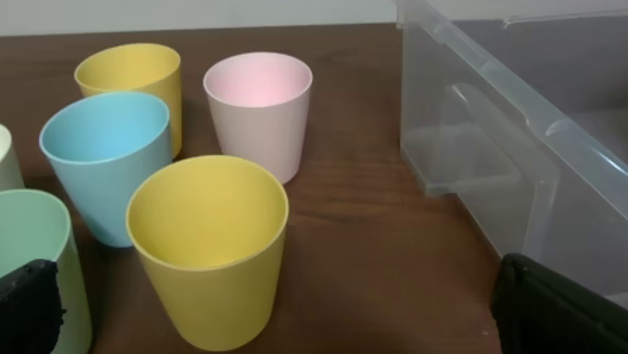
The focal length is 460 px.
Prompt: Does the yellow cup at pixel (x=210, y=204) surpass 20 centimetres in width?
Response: no

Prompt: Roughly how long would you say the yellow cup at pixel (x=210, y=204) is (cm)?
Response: ~9.8 centimetres

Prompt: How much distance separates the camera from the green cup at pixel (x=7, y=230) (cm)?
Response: ~23.3 centimetres

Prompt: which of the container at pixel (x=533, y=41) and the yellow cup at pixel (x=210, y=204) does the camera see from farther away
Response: the container

